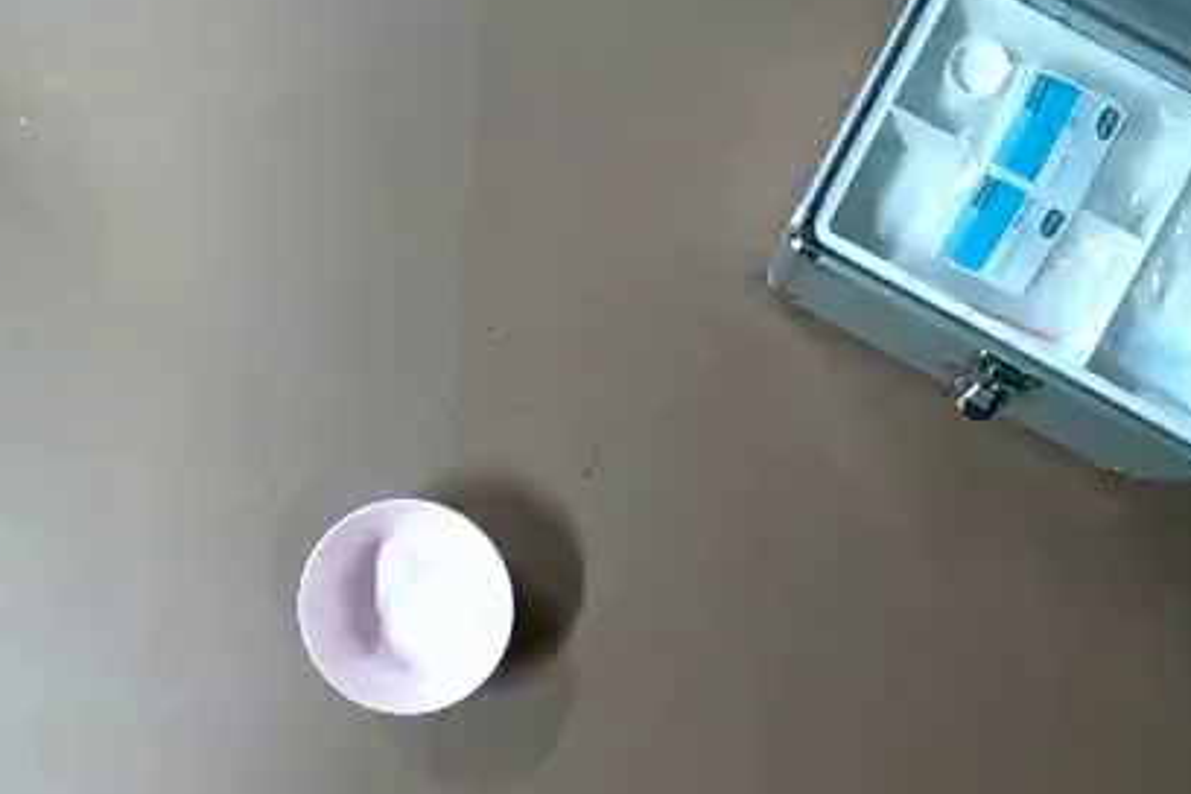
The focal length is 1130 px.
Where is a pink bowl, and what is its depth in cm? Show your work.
Position in the image: (407, 588)
Opposite edges: (405, 500), (405, 713)
Size in pixels = 713 - 500 = 213 px
Real size ≈ 12.0 cm
Depth = focal length * real size / size in pixels = 1130 * 12.0 / 213 = 63.7 cm
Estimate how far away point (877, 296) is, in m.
0.557
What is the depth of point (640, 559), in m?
0.663
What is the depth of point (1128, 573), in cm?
65.4
